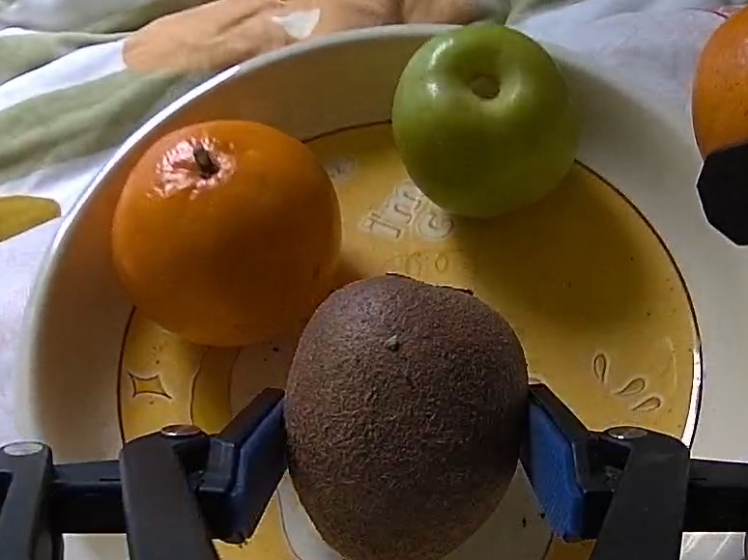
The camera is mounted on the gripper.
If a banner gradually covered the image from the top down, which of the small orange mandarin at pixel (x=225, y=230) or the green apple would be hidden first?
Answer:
the green apple
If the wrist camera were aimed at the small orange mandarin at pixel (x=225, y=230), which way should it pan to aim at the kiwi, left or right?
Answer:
right
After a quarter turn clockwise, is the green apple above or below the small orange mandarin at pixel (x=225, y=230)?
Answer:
below
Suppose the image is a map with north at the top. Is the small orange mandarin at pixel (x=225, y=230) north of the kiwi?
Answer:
yes
